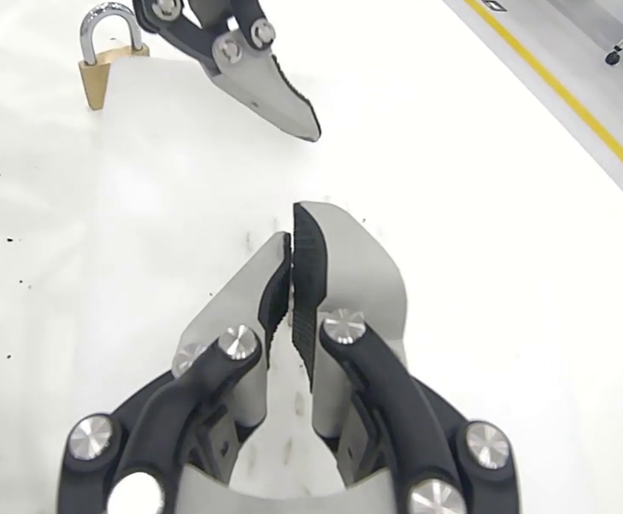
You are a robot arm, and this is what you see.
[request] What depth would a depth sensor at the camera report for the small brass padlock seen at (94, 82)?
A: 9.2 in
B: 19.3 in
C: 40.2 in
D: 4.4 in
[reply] A
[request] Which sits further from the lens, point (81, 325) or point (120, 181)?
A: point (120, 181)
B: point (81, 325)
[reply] A
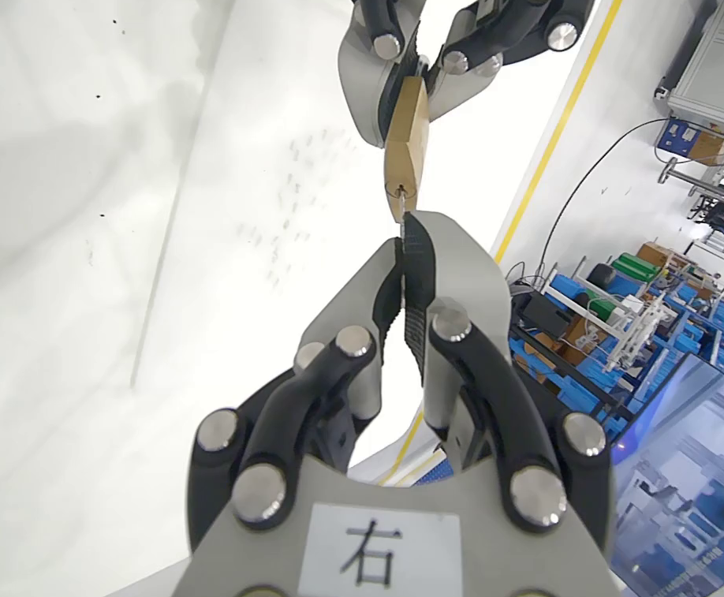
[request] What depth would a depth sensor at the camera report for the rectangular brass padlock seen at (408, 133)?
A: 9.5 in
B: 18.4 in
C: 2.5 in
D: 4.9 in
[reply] D
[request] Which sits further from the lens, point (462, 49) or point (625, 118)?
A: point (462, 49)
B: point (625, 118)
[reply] B
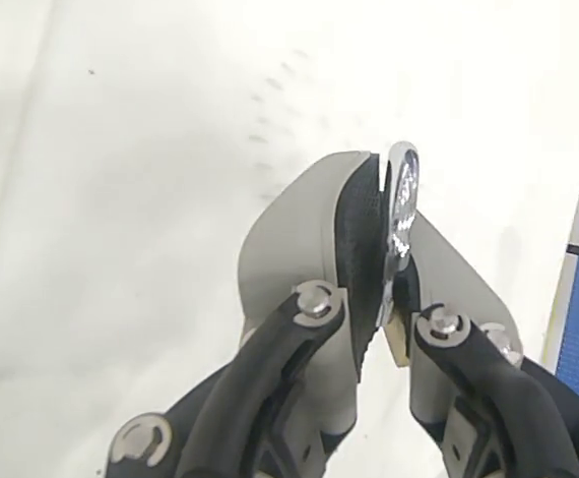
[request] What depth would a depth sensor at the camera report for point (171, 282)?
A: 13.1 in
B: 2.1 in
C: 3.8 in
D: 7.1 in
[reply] D
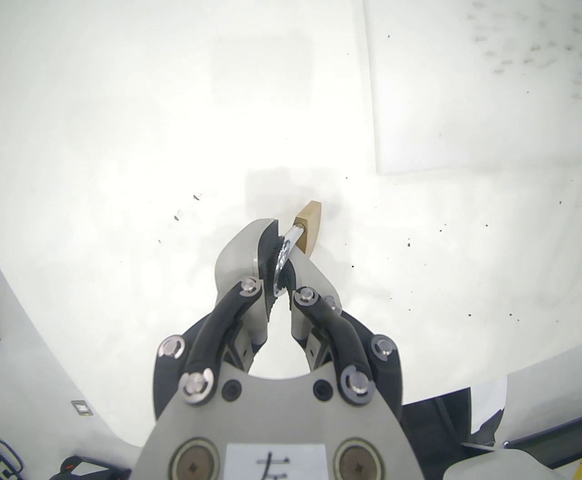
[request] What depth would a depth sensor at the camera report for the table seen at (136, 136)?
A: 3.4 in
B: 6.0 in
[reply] B
